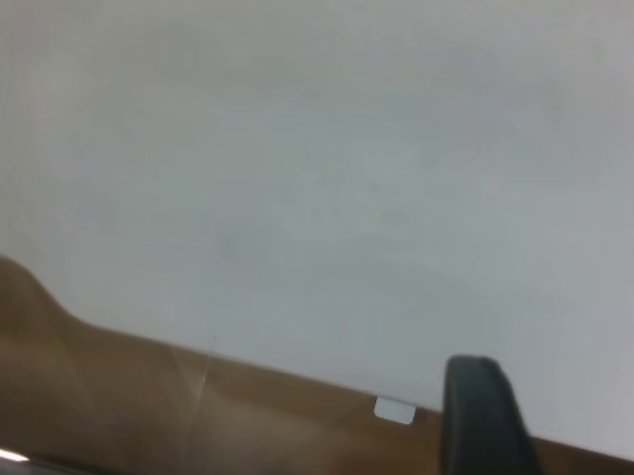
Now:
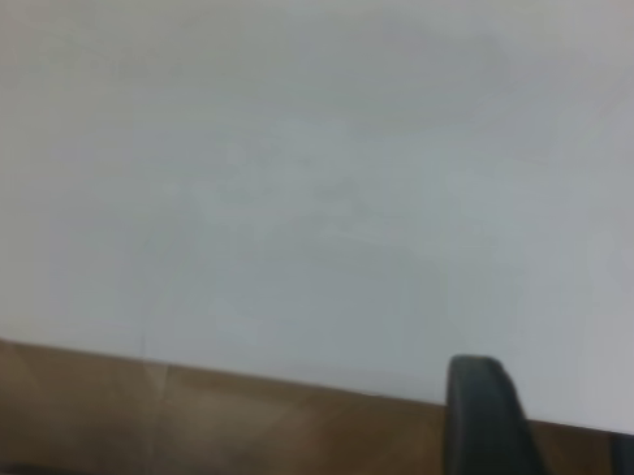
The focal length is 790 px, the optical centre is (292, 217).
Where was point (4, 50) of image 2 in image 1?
[110, 64]
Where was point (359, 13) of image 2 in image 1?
[434, 55]
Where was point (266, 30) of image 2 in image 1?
[346, 64]
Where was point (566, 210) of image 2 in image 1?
[615, 252]
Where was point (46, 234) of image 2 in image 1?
[133, 233]
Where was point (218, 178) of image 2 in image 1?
[291, 195]
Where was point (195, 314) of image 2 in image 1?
[261, 317]
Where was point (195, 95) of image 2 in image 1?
[277, 118]
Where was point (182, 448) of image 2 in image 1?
[214, 457]
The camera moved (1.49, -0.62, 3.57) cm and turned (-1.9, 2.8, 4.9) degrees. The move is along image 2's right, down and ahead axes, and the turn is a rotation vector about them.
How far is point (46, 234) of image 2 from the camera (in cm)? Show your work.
Match in image 1: (133, 233)
Lens distortion: small
Corrected for the turn = (133, 233) rotated by (1.9, -2.8, -4.9) degrees = (93, 222)
Disparity in x = 93 - 46 = 47 px
Pixels from centre = 93 - 292 = -199 px
Depth = (focal length × move right - pixels from centre × move ahead) / disparity = (790 × 1.49 - (-199) × 3.57) / 47 = (1177.1 - (-710.43)) / 47 = 1887.53 / 47 = 40.2 cm
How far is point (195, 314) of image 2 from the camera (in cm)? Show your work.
Match in image 1: (261, 317)
Lens distortion: small
Corrected for the turn = (261, 317) rotated by (1.9, -2.8, -4.9) degrees = (230, 295)
Disparity in x = 230 - 195 = 35 px
Pixels from centre = 230 - 292 = -62 px
Depth = (focal length × move right - pixels from centre × move ahead) / disparity = (790 × 1.49 - (-62) × 3.57) / 35 = (1177.1 - (-221.34)) / 35 = 1398.44 / 35 = 40.0 cm
